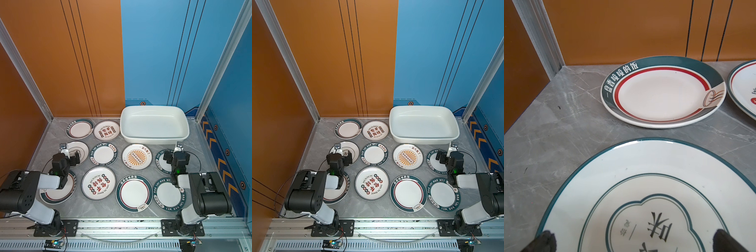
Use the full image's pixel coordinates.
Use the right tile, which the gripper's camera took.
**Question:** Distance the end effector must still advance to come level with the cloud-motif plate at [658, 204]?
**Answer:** 6.6 centimetres.

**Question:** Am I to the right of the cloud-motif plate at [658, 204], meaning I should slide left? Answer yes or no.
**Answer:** No.

